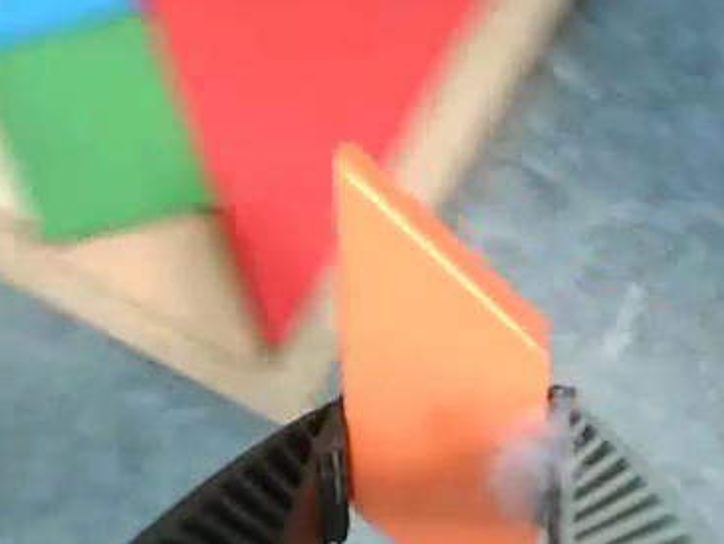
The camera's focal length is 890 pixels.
Query: At what distance from the camera does pixel (621, 136) appear, in cm? Round it. Don't use digits.
Result: Sixteen centimetres
Query: i need the depth for pixel (667, 42)
Use cm. Round it. Don't use digits.
Result: Fifteen centimetres
Query: What's the z-distance of pixel (237, 447) from the camera, in cm? Round it. Don't use digits.
Result: Twenty centimetres
Query: Camera-to-pixel (159, 473) range, in cm? Round it. Don't use digits.
Result: Twenty centimetres
Query: How far does the camera sit from pixel (500, 239), in cm? Round it. Don't use digits.
Result: Seventeen centimetres
Query: What distance separates pixel (369, 112) from the camera, in cm? Round it. Don't use digits.
Result: Fifteen centimetres
Query: I need the actual distance from pixel (159, 473) to pixel (500, 239), not the on-screen one. Use cm. Round it. Don't use digits.
Result: Nine centimetres
